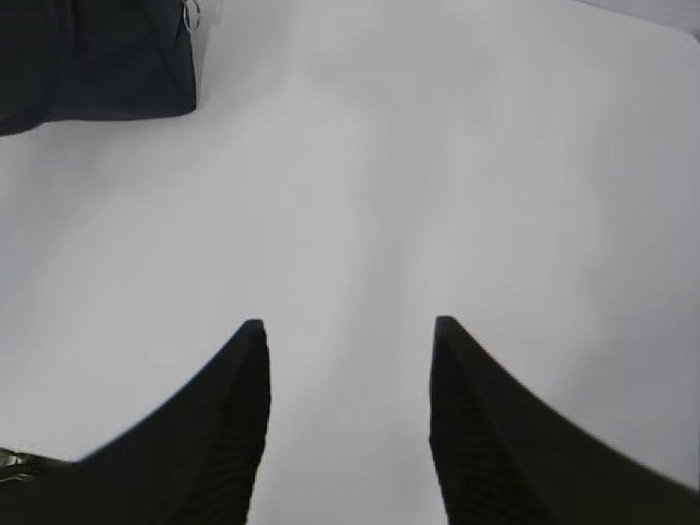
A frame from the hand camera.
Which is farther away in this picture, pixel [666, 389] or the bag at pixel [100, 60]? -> Pixel [666, 389].
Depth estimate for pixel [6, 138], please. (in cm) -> 50.0 cm.
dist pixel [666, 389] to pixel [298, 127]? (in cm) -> 43.6 cm.
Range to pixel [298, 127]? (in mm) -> 540 mm.
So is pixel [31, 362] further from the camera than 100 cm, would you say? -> No.
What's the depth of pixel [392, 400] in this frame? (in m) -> 0.479 m.
